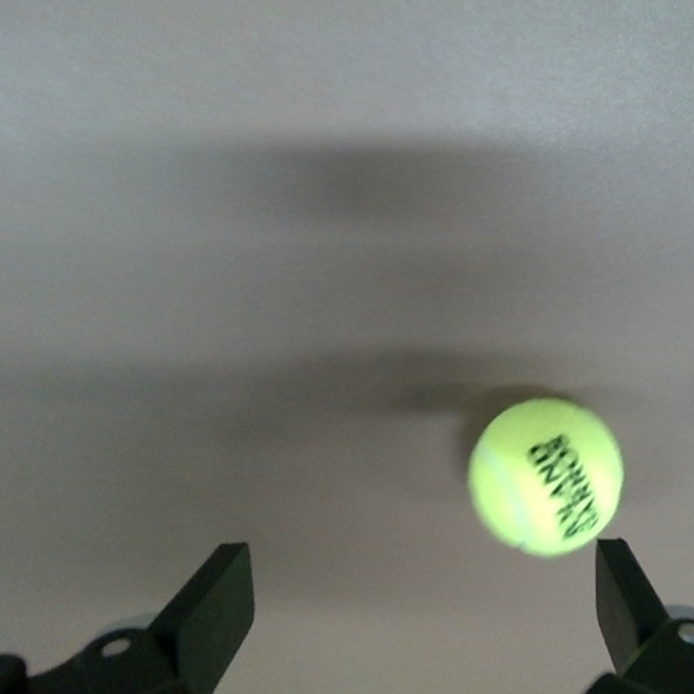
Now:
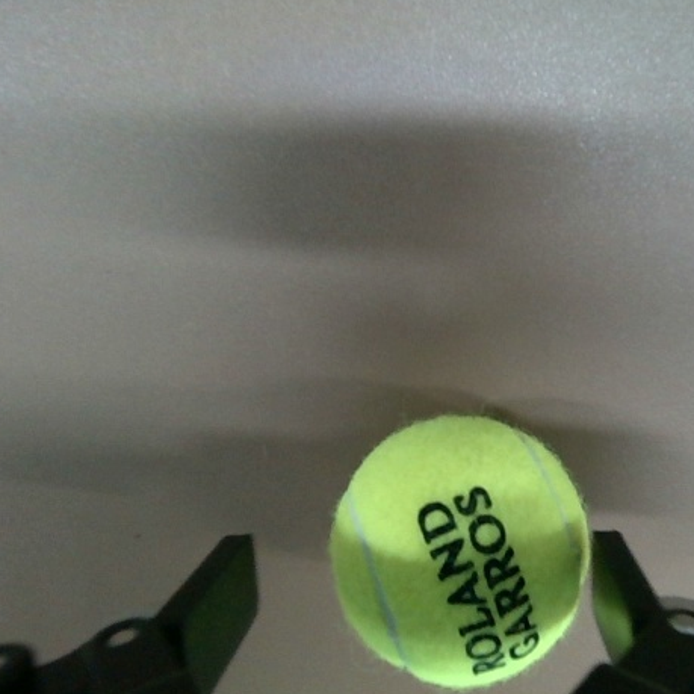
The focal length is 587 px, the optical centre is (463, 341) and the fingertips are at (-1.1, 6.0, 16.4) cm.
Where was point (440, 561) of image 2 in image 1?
[544, 474]
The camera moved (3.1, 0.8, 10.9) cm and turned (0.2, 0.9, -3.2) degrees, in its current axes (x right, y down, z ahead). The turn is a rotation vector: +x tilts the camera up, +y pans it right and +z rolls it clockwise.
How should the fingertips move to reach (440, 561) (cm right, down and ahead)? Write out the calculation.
Match in image 1: (544, 474)
Lens distortion: small
Without the rotation = (544, 474) rotated by (-0.2, -0.9, 3.2) degrees = (527, 480)
Parallax in x = 527 - 440 = 87 px
Pixels from centre = 527 - 463 = 64 px
Depth = (focal length × move right - pixels from centre × move ahead) / parallax = (587 × 3.1 - 64 × 10.9) / 87 = (1819.7 - 697.6) / 87 = 1122.1 / 87 = 12.9 cm
Right of the camera = (x - centre x) × depth / focal length = (440 - 463) × 12.9 / 587 = -0.5 cm
Down from the camera = (y - centre y) × depth / focal length = (561 - 341) × 12.9 / 587 = 4.8 cm
From the fingertips = (right, down, depth) - fingertips = (-0.5, 4.8, 12.9) - (-1.1, 6.0, 16.4) = (0.6, -1.2, -3.5) cm
If I closed now, would that point be between the fingertips? maybe
